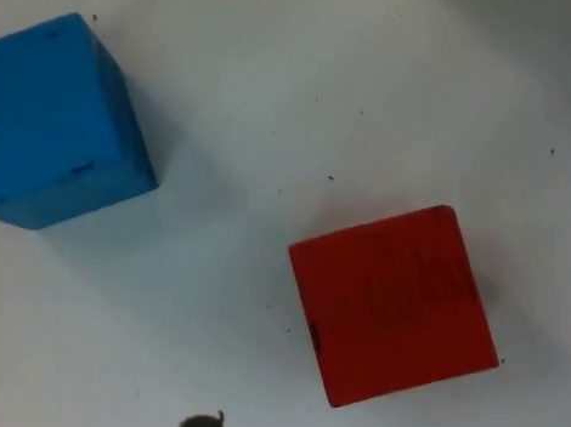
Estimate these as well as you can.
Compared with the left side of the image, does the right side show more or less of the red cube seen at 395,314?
More.

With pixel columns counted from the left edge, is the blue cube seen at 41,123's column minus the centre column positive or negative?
Negative.

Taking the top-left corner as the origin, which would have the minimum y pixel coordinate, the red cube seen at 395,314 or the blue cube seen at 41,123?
The blue cube.

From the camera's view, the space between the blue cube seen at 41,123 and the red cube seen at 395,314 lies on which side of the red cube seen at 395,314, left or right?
Left.

